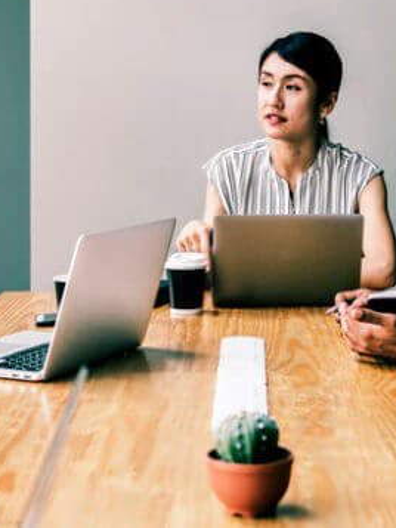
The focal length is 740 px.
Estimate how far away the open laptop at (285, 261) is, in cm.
182.0
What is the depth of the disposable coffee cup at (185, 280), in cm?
177.1
